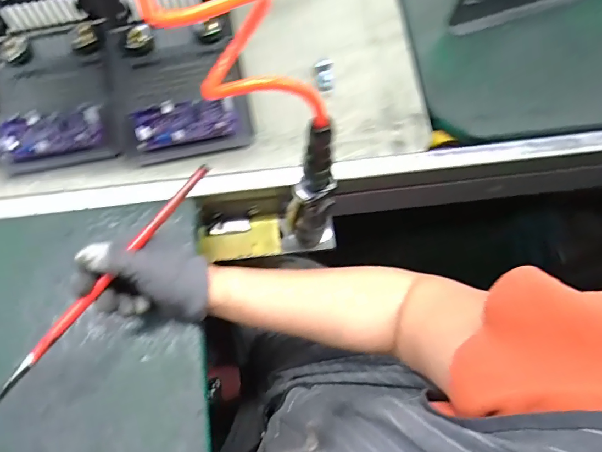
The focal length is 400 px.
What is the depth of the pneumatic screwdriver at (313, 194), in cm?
40.2
